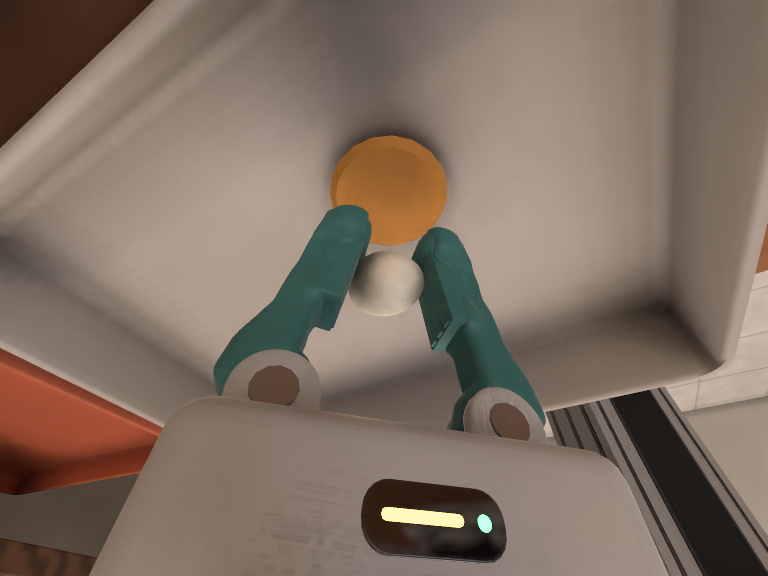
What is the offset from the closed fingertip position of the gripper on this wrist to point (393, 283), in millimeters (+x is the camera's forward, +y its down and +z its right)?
(-18, 15, 0)

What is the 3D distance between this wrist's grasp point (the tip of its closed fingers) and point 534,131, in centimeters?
7.2

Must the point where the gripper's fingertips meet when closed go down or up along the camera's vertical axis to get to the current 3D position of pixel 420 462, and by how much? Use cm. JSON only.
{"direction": "down", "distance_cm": 4.1}

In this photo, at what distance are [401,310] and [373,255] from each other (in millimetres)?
21

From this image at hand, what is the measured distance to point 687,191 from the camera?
129 millimetres

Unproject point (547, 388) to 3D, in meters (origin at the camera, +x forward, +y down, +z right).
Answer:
(0.188, 0.057, 0.092)

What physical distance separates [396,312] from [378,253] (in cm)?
2.1

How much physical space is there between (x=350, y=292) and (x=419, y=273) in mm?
26

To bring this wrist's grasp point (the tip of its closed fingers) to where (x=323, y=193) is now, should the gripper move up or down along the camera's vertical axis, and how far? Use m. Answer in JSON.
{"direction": "up", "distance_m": 0.026}

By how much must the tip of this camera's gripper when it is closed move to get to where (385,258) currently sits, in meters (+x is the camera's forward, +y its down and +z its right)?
(-0.016, 0.007, -0.002)

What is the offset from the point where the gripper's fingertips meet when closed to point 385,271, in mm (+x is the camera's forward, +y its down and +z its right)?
(-18, 11, -2)

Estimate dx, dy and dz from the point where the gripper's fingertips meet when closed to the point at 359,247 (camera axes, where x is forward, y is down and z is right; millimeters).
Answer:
(-17, 4, -10)

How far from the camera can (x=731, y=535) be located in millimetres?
463

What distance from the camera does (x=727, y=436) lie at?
163.9 cm

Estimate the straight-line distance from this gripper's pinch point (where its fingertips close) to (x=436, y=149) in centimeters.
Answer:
4.5

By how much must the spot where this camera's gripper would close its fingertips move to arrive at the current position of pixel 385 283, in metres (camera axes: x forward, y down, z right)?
(-0.018, 0.015, -0.002)

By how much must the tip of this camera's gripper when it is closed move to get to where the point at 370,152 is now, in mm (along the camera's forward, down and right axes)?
(4, -35, -8)

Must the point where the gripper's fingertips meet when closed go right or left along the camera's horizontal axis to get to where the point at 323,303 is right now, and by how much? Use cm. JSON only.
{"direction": "left", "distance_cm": 1.9}

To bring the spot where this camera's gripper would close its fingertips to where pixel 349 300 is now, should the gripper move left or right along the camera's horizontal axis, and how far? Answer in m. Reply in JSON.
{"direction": "left", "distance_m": 0.022}

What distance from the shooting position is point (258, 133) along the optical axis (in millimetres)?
132
